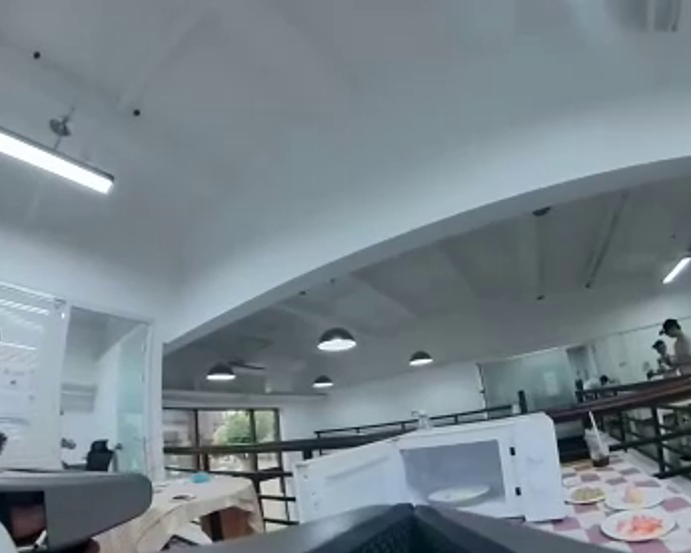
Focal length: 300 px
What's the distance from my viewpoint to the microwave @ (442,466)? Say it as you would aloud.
Seventy-three centimetres.
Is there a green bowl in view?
No.
